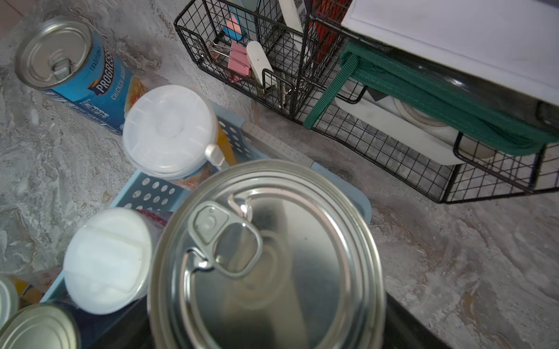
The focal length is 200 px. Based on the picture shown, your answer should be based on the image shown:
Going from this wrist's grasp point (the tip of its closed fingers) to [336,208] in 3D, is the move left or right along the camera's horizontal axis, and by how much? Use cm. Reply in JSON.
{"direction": "right", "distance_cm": 2.6}

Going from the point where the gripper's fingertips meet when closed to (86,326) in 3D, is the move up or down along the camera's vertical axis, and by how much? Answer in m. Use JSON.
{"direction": "down", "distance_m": 0.058}

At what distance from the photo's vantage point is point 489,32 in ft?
0.361

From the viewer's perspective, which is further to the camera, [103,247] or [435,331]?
[435,331]

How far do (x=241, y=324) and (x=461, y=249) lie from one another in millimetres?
297

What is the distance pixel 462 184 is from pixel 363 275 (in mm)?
281

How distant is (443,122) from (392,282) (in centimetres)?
17.4

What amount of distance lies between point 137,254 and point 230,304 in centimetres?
10.4

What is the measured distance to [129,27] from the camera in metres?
0.365

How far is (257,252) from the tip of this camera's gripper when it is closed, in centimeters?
3.0

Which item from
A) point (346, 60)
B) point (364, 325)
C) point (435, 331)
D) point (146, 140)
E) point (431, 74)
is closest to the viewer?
point (364, 325)

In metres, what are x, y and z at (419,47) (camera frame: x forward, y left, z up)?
(0.132, -0.102, 0.078)

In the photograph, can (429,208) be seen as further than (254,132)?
Yes

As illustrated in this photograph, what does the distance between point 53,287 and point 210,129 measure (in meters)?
0.189

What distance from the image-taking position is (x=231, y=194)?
80mm

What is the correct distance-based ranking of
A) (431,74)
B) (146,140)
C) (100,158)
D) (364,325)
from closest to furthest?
(364,325) < (146,140) < (431,74) < (100,158)

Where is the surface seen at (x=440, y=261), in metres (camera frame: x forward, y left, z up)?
(0.235, -0.207, -0.101)

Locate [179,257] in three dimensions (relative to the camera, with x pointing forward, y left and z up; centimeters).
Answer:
(7.1, 3.2, -2.9)

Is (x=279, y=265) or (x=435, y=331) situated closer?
(x=279, y=265)

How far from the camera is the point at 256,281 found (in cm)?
7.3

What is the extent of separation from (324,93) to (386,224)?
0.568 ft

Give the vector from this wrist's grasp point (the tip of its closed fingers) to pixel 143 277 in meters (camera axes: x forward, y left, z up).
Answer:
(0.040, 0.087, -0.017)

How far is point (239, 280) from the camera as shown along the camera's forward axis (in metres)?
0.073

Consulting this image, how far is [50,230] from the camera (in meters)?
0.278

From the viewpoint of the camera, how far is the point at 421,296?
0.228 meters

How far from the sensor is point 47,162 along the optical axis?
1.001 ft

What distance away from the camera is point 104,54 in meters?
0.223
